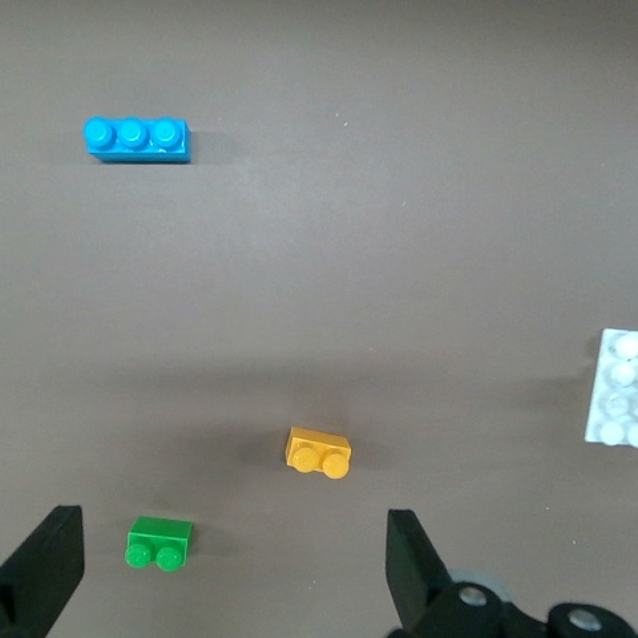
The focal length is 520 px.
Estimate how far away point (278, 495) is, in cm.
57.2
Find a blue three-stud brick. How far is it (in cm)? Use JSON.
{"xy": [136, 138], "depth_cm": 47.6}
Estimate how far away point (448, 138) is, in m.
0.529
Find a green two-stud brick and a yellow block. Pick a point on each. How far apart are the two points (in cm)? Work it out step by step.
Green two-stud brick: pixel (158, 544), depth ≈ 53.1 cm
Yellow block: pixel (319, 453), depth ≈ 52.5 cm
Offset across the image ≈ 19.1 cm
Depth offset = 53.1 - 52.5 = 0.6 cm
Distance = √(offset across the image² + depth offset²) = √(19.1² + 0.6²) = 19.1 cm
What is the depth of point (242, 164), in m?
0.529
